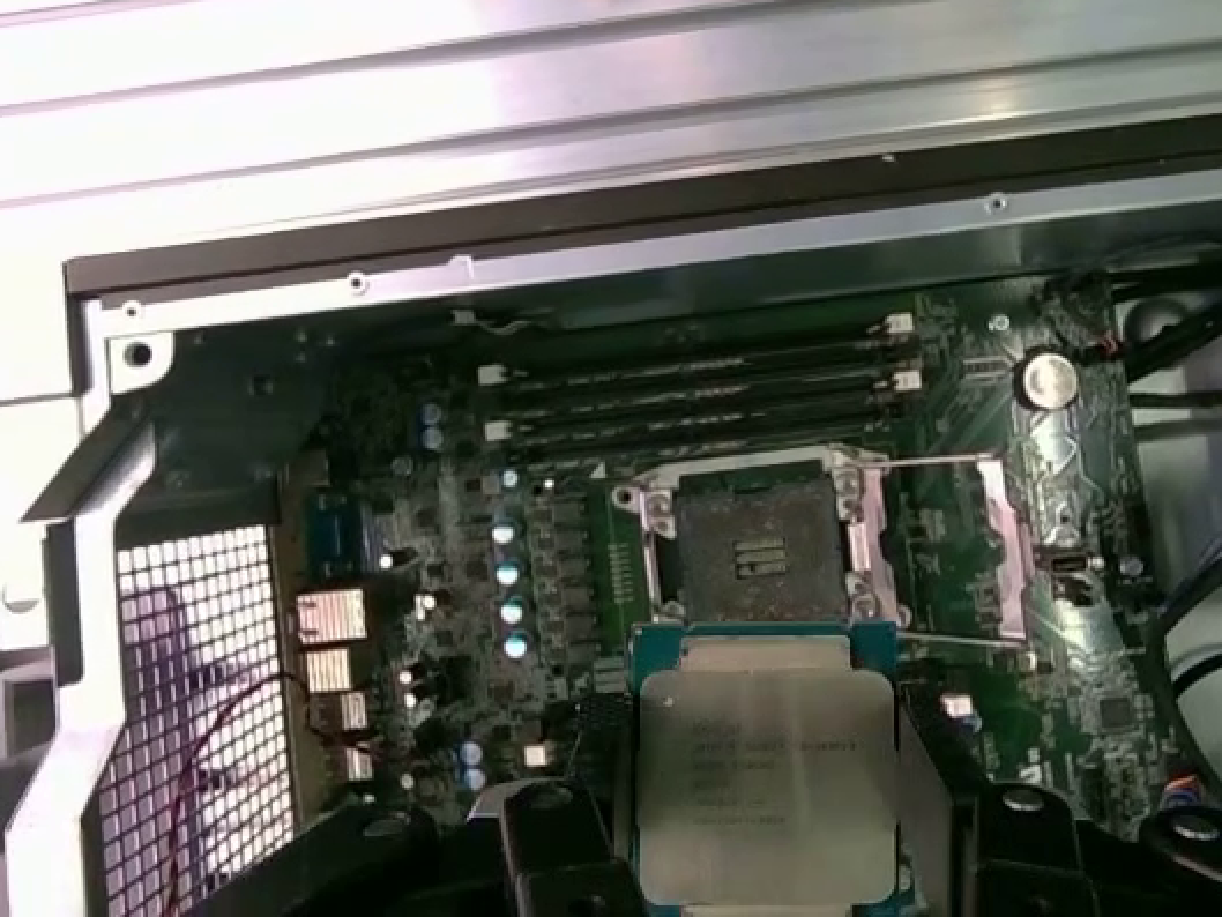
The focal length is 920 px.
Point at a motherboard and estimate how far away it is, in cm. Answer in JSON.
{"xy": [539, 488], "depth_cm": 34.0}
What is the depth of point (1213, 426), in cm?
35.2
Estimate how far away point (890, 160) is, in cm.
19.4
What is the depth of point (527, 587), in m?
0.337
